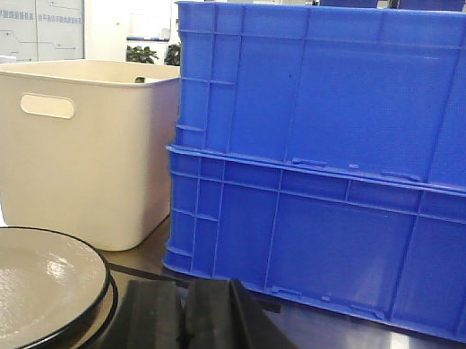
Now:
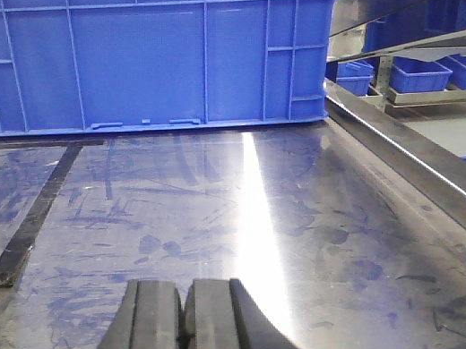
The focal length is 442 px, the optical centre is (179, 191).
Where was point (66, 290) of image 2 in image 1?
out of view
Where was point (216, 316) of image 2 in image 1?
moved
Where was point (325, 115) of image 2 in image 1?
out of view
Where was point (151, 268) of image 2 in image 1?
out of view
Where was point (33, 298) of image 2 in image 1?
out of view
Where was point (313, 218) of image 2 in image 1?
out of view
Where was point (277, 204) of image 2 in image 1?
out of view
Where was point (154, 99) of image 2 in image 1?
[340, 282]
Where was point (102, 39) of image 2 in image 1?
[303, 221]
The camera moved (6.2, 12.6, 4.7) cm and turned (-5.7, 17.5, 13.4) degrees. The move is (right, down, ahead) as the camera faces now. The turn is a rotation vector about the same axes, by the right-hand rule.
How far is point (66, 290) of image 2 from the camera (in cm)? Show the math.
In image 1: out of view, so can't triangulate
Estimated depth ≈ 24.5 cm
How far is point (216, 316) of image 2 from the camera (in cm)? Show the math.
In image 1: it moved, so can't triangulate
Estimated depth ≈ 9.6 cm
